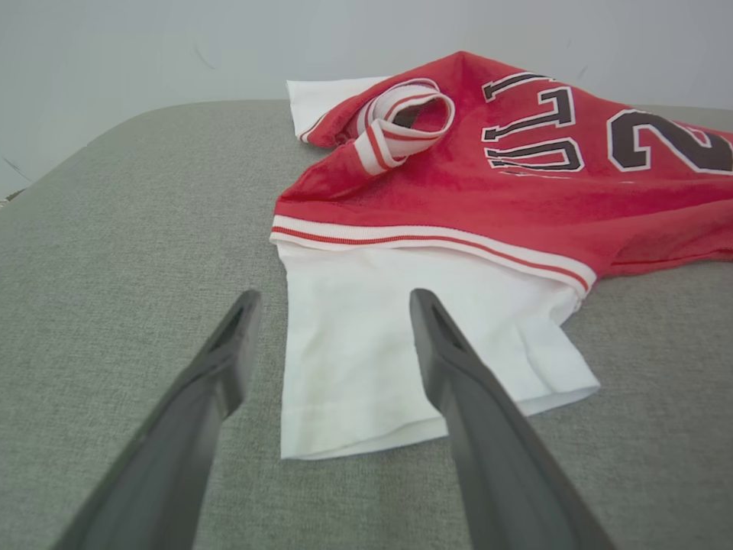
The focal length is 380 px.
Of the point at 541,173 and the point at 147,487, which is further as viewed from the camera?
the point at 541,173

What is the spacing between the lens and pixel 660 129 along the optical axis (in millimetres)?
234

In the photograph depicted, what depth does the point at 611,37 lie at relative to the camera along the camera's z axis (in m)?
0.501

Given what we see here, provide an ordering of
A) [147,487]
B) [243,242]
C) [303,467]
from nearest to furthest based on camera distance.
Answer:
[147,487], [303,467], [243,242]

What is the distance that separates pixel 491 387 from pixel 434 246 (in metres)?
0.121

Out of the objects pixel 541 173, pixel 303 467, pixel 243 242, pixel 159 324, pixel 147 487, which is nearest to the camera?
pixel 147 487

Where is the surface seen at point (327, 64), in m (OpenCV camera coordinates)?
(-0.056, -0.298, 0.517)

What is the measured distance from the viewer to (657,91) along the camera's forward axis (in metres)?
0.542

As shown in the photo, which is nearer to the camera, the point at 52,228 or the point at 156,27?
the point at 52,228

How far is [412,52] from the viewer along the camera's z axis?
0.509m

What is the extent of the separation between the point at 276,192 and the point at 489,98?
167mm

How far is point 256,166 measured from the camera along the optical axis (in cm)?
26.5

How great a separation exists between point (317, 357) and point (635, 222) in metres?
0.164

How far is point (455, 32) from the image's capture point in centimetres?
49.5

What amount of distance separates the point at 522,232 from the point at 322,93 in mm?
201

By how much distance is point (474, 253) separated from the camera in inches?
7.10

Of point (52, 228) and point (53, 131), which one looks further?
point (53, 131)

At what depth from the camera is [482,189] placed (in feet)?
0.739

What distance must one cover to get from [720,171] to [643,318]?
12.6 cm

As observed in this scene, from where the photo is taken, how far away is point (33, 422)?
0.468 ft

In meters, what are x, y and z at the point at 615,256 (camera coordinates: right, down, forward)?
(0.112, -0.009, 0.179)

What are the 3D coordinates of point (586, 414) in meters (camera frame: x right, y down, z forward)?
(0.082, 0.053, 0.149)

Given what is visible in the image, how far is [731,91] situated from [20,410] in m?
0.835
